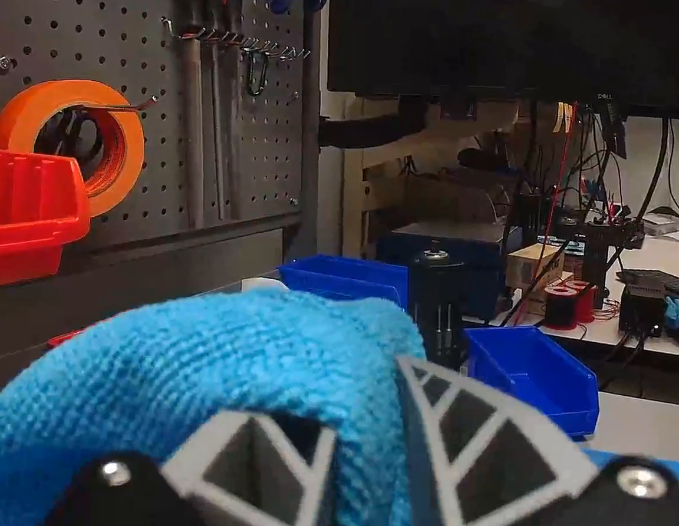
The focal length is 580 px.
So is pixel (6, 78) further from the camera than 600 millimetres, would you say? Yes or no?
No.
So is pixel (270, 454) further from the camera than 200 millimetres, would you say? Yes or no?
No.
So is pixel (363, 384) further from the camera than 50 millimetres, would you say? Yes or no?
Yes.
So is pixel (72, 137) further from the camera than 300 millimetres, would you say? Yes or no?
Yes.
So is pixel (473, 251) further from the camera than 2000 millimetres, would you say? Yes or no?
No.
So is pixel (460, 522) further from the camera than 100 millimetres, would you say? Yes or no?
No.
